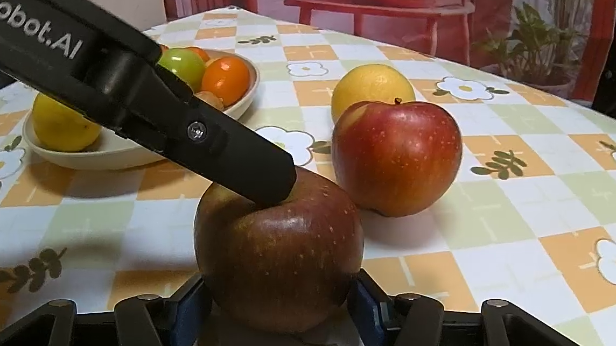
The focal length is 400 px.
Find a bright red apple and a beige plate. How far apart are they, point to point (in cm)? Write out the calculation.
Bright red apple: pixel (398, 157), depth ≈ 17.2 cm
Beige plate: pixel (110, 157), depth ≈ 22.8 cm
Offset in the image plane ≈ 15.5 cm
Depth offset = 22.8 − 17.2 = 5.6 cm
Straight-line distance = √(offset in the image plane² + depth offset²) = √(15.5² + 5.6²) = 16.5 cm
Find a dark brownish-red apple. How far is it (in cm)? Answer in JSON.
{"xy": [282, 260], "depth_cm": 10.8}
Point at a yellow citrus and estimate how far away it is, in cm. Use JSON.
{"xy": [371, 82], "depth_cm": 23.1}
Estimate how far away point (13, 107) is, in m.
0.371
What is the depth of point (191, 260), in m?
0.190
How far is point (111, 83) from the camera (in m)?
0.070
